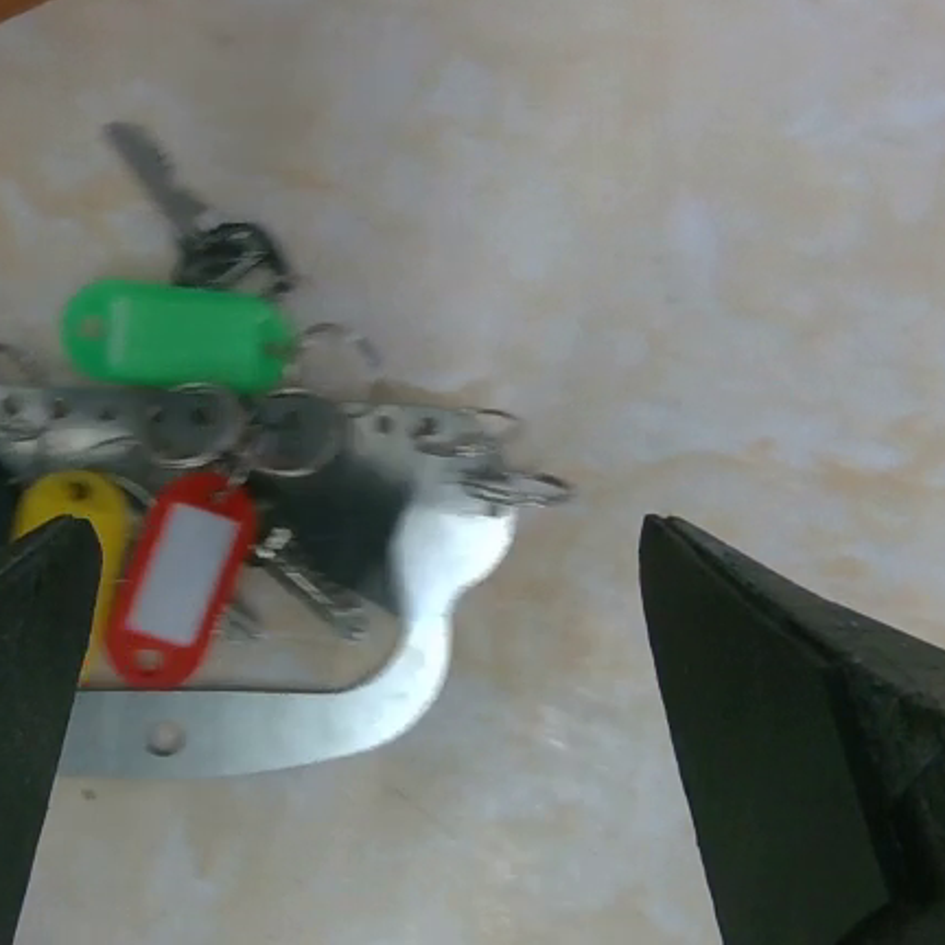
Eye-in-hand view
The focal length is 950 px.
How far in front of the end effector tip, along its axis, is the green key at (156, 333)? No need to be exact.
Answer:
7 centimetres.
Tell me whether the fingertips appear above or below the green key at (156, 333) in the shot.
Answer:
Below.
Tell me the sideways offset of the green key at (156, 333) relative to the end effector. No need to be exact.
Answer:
Left 5 centimetres.
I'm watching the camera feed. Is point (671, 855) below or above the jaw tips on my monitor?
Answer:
Below.
